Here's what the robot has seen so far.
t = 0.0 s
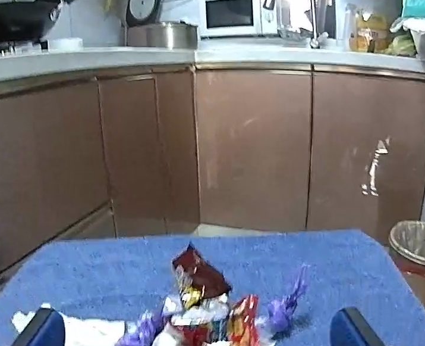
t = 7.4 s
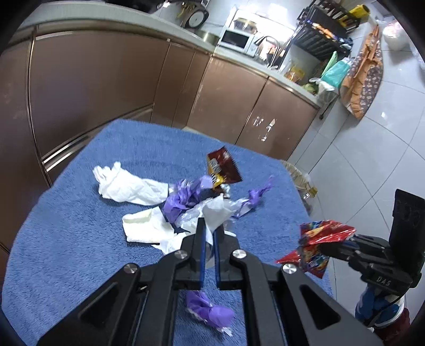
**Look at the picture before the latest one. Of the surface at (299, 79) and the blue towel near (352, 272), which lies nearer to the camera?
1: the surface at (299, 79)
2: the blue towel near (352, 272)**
2: the blue towel near (352, 272)

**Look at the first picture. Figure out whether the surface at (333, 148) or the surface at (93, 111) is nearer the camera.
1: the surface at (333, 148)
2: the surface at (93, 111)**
2: the surface at (93, 111)

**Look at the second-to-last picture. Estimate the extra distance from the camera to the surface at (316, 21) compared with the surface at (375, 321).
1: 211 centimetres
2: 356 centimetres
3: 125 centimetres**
3: 125 centimetres

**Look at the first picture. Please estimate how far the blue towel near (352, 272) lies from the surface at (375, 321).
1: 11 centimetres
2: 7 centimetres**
1: 11 centimetres

